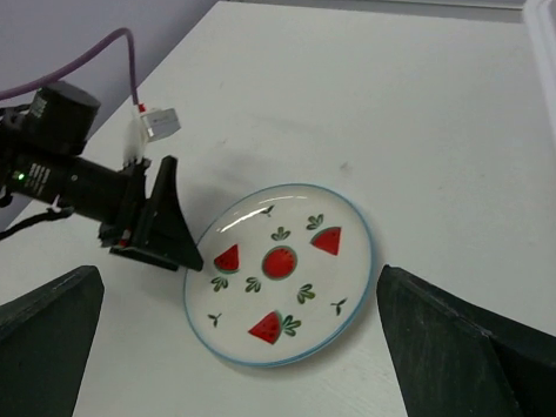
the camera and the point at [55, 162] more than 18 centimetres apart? Yes
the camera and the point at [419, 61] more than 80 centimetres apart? No
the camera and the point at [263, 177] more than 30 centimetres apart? Yes
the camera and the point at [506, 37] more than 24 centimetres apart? Yes
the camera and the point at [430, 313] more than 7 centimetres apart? Yes
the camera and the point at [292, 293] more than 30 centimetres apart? Yes
